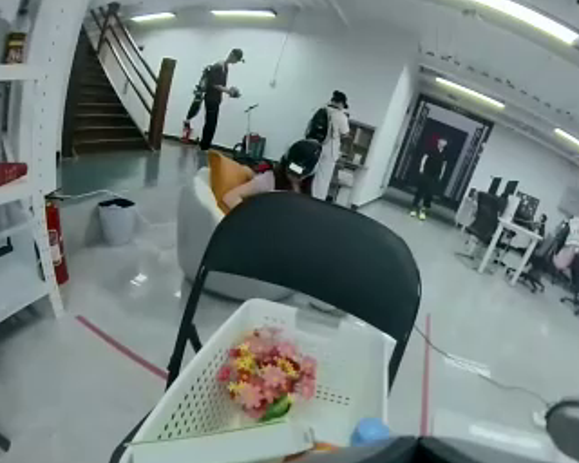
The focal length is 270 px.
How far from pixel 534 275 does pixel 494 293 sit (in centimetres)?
145.0

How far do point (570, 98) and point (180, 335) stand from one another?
5008 mm

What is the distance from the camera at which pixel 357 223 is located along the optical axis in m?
0.521

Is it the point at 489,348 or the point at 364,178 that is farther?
the point at 364,178

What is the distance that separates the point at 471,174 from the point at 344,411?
18.733 ft

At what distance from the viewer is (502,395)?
940 millimetres

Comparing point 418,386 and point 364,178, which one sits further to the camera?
point 364,178

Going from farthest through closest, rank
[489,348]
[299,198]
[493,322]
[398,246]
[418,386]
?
[493,322]
[489,348]
[418,386]
[299,198]
[398,246]

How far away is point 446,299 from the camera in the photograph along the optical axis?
1.931 metres

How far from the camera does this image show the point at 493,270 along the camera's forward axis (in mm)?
2978

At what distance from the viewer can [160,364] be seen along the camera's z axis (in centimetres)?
107.9

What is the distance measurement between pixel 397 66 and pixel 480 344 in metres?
3.965

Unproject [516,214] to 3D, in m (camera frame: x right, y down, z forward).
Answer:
(2.572, -0.355, 2.507)

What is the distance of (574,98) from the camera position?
2.446 meters

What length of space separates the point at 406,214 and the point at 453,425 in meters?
4.982

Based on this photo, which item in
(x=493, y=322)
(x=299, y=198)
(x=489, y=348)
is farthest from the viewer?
(x=493, y=322)

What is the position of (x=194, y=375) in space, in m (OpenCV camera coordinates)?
(-0.133, 0.173, 0.340)

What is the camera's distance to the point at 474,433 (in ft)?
1.270

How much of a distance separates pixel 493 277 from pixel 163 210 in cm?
361.6

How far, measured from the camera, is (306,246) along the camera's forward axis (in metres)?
0.542

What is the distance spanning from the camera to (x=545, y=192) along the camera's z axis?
13.139 feet

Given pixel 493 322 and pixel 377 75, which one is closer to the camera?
pixel 493 322

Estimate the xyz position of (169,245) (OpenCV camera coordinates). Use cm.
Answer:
(-84.8, 7.0, 205.7)
